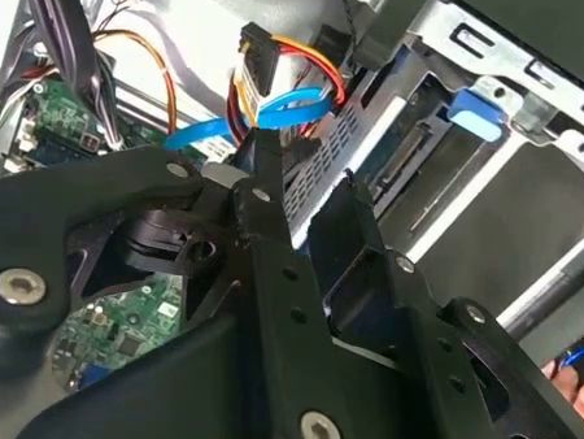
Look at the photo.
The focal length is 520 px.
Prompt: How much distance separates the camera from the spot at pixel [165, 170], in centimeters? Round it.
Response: 11 centimeters

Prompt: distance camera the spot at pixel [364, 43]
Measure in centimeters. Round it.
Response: 14 centimeters

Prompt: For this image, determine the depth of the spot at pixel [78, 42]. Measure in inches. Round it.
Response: 7 inches

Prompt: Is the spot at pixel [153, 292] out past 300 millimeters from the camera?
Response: yes

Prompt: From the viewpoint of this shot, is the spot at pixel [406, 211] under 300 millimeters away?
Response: yes

